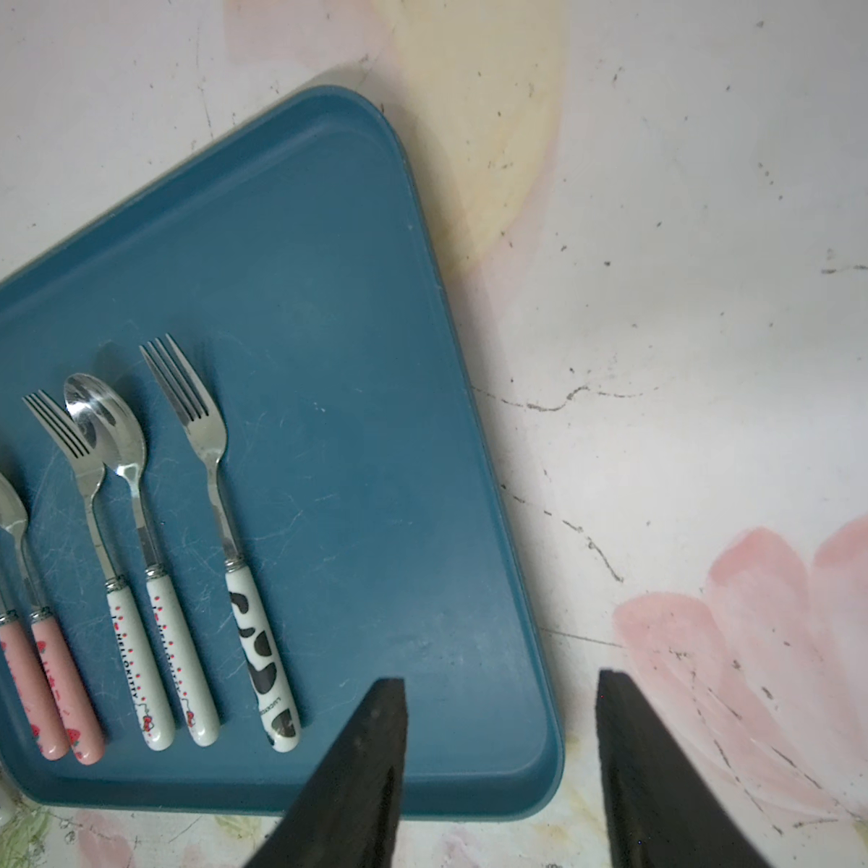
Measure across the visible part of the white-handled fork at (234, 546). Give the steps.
Actual size ≈ 18.9 cm
Edge pixels: (166, 334), (298, 742)
Apparent size = sqrt((298 - 166)^2 + (742 - 334)^2) = 429 px
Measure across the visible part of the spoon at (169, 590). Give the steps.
Actual size ≈ 17.1 cm
Edge pixels: (86, 374), (219, 720)
Apparent size = sqrt((219 - 86)^2 + (720 - 374)^2) = 371 px
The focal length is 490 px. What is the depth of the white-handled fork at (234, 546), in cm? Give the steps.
Depth = focal length * actual size / apparent size = 490 * 18.9 / 429 = 21.6 cm
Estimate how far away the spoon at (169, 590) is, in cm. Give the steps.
Depth = focal length * actual size / apparent size = 490 * 17.1 / 371 = 22.6 cm
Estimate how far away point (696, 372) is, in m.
0.159
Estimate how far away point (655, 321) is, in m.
0.161
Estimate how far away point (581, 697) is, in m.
0.190
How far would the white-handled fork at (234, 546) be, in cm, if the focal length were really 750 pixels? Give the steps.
Depth = focal length * actual size / apparent size = 750 * 18.9 / 429 = 33.0 cm
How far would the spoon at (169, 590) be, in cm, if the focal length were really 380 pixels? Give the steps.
Depth = focal length * actual size / apparent size = 380 * 17.1 / 371 = 17.5 cm
